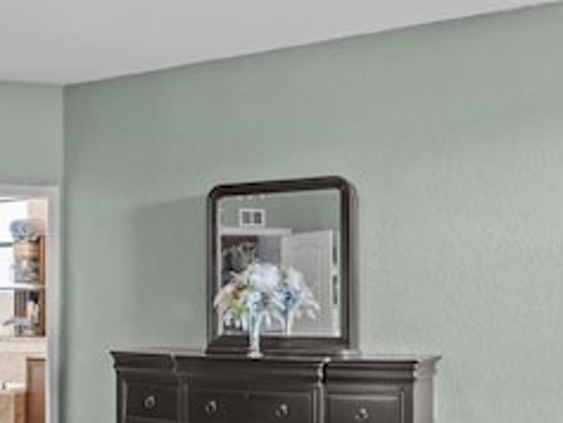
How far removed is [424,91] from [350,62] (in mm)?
456

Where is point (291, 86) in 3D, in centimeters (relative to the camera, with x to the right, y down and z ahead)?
(4, -70, 484)

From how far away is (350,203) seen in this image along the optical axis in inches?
179

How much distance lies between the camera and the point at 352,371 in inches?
158

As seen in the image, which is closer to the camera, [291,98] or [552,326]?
[552,326]

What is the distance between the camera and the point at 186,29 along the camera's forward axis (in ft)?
14.8

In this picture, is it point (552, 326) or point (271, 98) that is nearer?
point (552, 326)

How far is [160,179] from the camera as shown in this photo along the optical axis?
516 cm

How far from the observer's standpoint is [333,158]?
185 inches

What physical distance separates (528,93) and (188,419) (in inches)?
93.7

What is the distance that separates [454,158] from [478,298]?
2.39ft

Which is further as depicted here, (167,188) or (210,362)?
(167,188)

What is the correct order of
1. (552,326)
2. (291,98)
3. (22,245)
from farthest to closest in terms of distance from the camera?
(22,245) → (291,98) → (552,326)

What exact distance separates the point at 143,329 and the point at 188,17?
192cm

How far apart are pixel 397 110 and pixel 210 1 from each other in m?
1.16

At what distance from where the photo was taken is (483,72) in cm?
439

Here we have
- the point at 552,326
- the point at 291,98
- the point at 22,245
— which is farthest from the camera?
the point at 22,245

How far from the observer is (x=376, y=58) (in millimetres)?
4638

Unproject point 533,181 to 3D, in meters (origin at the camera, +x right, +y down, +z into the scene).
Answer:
(1.22, -0.13, 4.23)

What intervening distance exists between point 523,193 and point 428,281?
2.08ft

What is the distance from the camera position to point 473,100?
14.4ft

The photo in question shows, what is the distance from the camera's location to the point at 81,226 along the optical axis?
5.32 metres

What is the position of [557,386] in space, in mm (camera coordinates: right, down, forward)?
(1316, 850, 4069)
